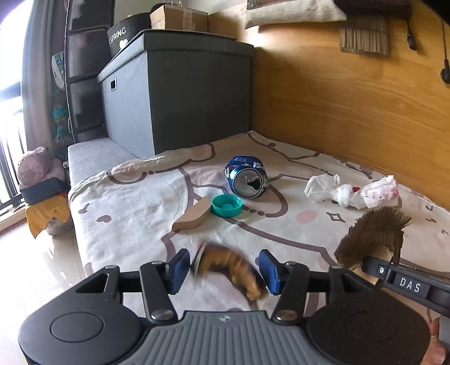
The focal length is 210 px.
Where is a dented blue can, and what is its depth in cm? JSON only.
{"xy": [246, 174], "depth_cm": 35.9}
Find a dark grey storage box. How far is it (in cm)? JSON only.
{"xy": [175, 89], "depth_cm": 46.0}
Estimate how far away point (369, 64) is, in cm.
32.9
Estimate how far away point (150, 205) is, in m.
0.351
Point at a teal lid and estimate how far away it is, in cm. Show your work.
Location: (227, 205)
Endpoints: (211, 205), (242, 205)
Size in the image = 242 - 211 = 31 px
Actual size ~ 5.0 cm
Depth = focal length * actual size / size in the image = 210 * 5.0 / 31 = 33.9 cm
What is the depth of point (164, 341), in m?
0.048
